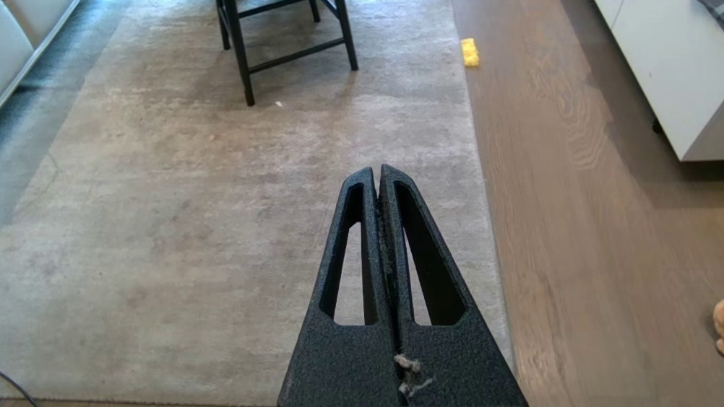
From this vantage point, how far off is the surface at [153, 91]?

5.6 feet.

From the camera, how far is the surface at [575, 185]?

4.4 feet.

For the log: distance between the surface at [153, 91] and the surface at [319, 3]?

2.6 feet.

The surface at [7, 1] is how far from the camera?

5.0 feet.

Who's farther from the camera here, the surface at [108, 392] or the surface at [524, 214]?

The surface at [524, 214].

Distance from camera: which is greater, the surface at [319, 3] or the surface at [534, 121]?

The surface at [319, 3].

